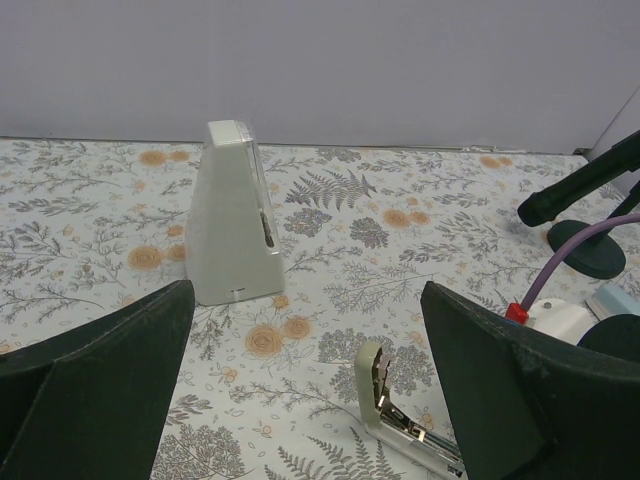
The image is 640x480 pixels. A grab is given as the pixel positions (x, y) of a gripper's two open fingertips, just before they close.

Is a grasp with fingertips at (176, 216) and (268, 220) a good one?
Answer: No

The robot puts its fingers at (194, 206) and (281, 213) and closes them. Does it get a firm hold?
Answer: No

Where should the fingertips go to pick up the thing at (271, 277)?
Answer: [[189, 161], [272, 170]]

